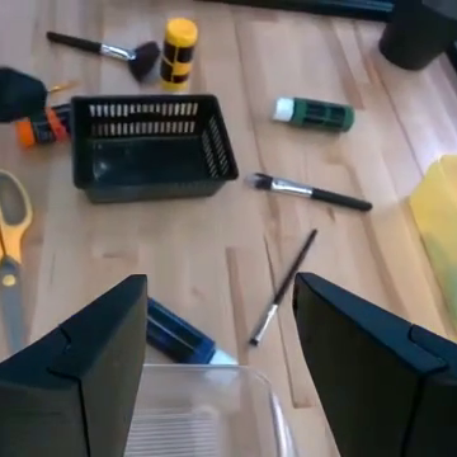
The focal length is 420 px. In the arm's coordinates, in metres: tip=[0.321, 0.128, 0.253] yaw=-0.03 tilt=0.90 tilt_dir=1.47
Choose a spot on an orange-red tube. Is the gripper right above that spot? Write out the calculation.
Orange-red tube: at (45, 125)
Where the gripper would land: (172, 415)
Gap right in the picture ≈ -0.140 m
Gap up in the picture ≈ 0.264 m
Picture right, in the arm's axes = (cos(yaw), sin(yaw)) = (cos(-0.03), sin(-0.03)) = (1.000, -0.030)
Picture up, in the arm's axes = (-sin(yaw), cos(yaw)) = (0.030, 1.000)
Move = gap right * picture right + gap up * picture up = -0.140 * (1.000, -0.030) + 0.264 * (0.030, 1.000) = (-0.132, 0.268) m
Goal = tip + move = (0.321, 0.128) + (-0.132, 0.268) = (0.189, 0.396) m
Distance to move = sqrt((-0.132)^2 + 0.268^2) = 0.299 m
Lined up (within 0.02 m)? 0.299 >= 0.02, so no
